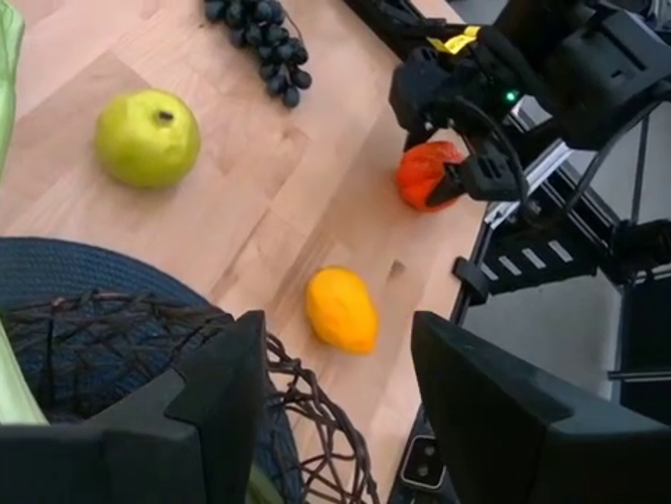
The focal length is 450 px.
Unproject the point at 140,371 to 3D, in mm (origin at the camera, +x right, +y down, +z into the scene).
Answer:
(-126, 77, 281)

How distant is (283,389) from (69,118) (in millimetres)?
258

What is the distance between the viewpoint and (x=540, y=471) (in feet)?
0.20

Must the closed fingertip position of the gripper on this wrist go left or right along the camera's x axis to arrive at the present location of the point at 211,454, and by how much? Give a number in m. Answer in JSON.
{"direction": "left", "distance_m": 0.018}

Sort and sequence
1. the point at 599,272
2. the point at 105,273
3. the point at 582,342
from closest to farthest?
the point at 105,273 → the point at 599,272 → the point at 582,342

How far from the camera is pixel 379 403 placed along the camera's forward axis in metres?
0.42

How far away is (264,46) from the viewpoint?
0.43 m

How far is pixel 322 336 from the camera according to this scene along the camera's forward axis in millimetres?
382

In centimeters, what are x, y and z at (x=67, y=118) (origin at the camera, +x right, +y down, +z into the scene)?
(-20.4, -10.2, 32.8)

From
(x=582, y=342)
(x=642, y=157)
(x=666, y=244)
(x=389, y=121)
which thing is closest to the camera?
(x=389, y=121)

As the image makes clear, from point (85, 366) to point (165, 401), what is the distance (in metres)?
0.24

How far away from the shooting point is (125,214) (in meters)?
0.33

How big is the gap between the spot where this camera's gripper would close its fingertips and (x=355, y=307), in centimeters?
26.3

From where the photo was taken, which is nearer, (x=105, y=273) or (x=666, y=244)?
(x=105, y=273)

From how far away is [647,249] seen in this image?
2.220ft

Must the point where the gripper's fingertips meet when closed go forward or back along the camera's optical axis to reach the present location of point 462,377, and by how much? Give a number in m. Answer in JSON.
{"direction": "back", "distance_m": 0.028}

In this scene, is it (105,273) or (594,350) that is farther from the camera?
(594,350)

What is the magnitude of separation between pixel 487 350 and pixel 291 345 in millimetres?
313

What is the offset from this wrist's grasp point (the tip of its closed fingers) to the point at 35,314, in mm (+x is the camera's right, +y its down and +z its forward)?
(-141, 9, 89)

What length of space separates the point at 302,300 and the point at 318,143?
0.545 feet

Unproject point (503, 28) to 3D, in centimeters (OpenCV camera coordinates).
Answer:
(12.7, -16.9, 35.5)

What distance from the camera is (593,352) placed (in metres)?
2.14

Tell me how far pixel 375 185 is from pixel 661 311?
224.1 centimetres

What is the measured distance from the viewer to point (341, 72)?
1.693 feet

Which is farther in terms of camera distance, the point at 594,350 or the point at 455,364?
the point at 594,350

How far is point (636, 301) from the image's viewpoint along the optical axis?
2.32m

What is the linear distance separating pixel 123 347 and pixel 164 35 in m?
0.29
